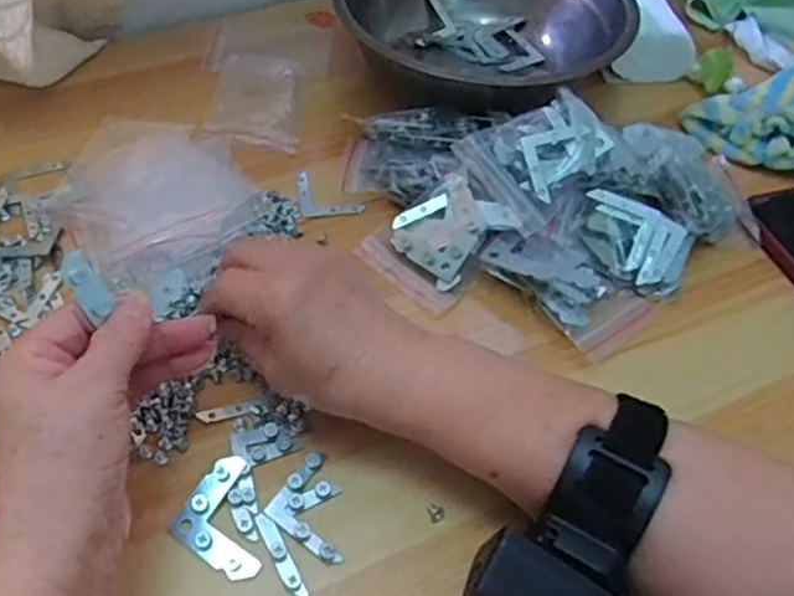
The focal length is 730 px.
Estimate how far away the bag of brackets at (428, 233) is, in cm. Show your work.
Edges: (465, 172), (381, 275)
Actual size ≈ 8.0 cm
Apparent size = √((465 - 381)² + (275 - 172)²) = 133 px
Depth = focal length × actual size / apparent size = 730 × 8.0 / 133 = 43.9 cm
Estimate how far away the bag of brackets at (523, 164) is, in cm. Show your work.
Edges: (482, 196), (607, 128)
Actual size ≈ 8.7 cm
Apparent size = √((607 - 482)² + (196 - 128)²) = 142 px
Depth = focal length × actual size / apparent size = 730 × 8.7 / 142 = 44.7 cm
